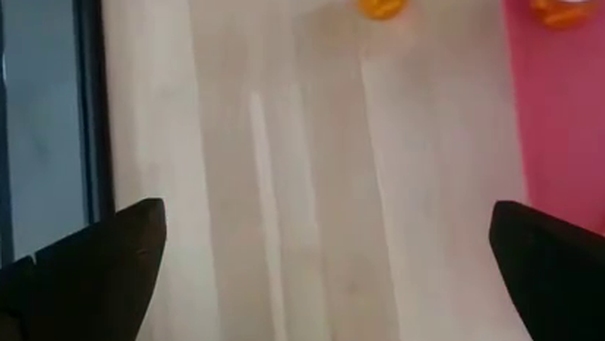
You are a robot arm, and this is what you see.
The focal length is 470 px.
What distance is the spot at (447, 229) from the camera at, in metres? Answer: 0.328 metres
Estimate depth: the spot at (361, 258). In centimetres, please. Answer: 34.7 centimetres
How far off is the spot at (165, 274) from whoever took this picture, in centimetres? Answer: 40.3 centimetres
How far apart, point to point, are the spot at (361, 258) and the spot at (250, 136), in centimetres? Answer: 12.8 centimetres
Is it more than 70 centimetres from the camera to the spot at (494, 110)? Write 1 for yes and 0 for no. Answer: 0
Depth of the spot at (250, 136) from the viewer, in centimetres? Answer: 38.2 centimetres
